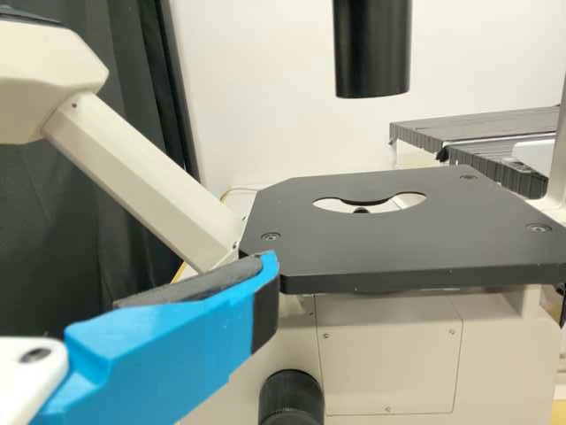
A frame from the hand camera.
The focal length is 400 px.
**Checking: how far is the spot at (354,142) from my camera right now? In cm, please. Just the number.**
100.7

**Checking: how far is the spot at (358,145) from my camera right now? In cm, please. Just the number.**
100.9

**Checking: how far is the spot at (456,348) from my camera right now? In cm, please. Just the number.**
22.3

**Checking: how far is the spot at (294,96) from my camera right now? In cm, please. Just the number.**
97.9

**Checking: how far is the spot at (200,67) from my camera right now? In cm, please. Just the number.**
97.3

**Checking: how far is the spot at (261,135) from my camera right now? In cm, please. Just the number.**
101.5

